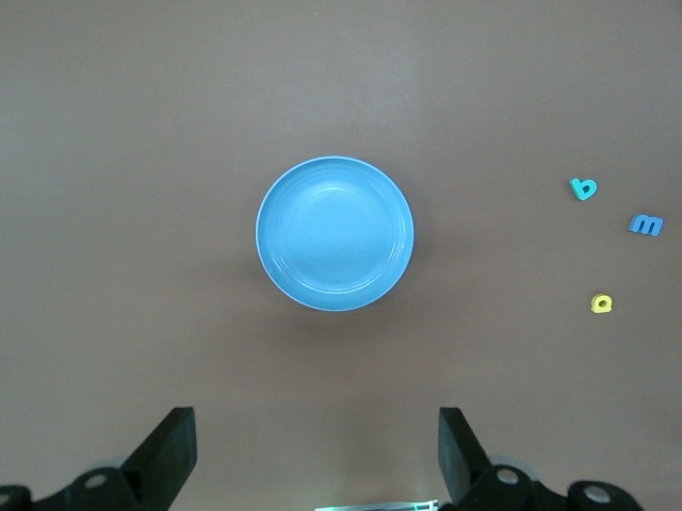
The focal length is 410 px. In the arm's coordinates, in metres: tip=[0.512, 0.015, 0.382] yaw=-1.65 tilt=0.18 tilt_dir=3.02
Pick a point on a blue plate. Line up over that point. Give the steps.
Blue plate: pixel (335, 229)
Going straight down, the gripper lands at: (338, 229)
Gap right in the picture ≈ -0.003 m
Gap up in the picture ≈ 0.001 m
Picture right, in the arm's axes = (cos(yaw), sin(yaw)) = (cos(-1.65), sin(-1.65)) = (-0.079, -0.997)
Picture up, in the arm's axes = (-sin(yaw), cos(yaw)) = (0.997, -0.079)
Move = gap right · picture right + gap up · picture up = -0.003 · (-0.079, -0.997) + 0.001 · (0.997, -0.079) = (0.001, 0.003) m
New position = tip + move = (0.512, 0.015) + (0.001, 0.003) = (0.513, 0.018) m
Distance to move = √(0.001² + 0.003²) = 0.003 m
Lined up before the move (within 0.02 m)? 0.003 < 0.02, so yes
